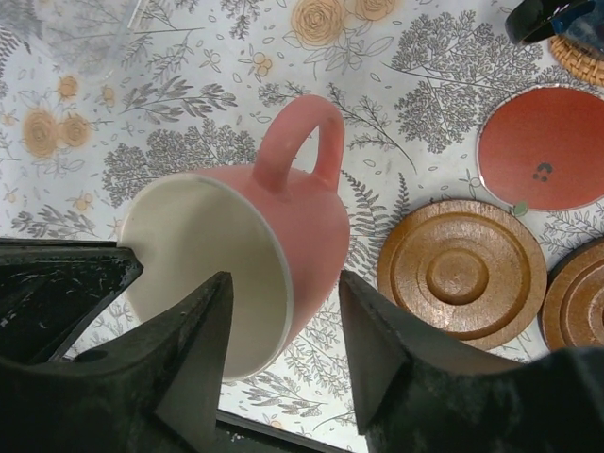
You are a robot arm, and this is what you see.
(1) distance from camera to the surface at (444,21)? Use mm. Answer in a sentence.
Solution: Measured from the camera, the surface at (444,21) is 271 millimetres away.
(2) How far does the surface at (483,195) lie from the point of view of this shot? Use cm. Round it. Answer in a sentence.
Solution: From the viewpoint of this photo, the surface at (483,195) is 28 centimetres away.
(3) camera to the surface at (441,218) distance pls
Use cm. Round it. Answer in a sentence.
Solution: The range from the camera to the surface at (441,218) is 28 centimetres.
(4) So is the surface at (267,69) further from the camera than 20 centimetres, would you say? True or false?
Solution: True.
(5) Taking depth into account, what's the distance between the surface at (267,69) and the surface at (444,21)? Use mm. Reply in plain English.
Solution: Straight-line distance, the surface at (267,69) to the surface at (444,21): 126 millimetres.
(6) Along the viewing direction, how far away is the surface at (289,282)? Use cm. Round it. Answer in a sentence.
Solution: The surface at (289,282) sits 13 centimetres from the camera.
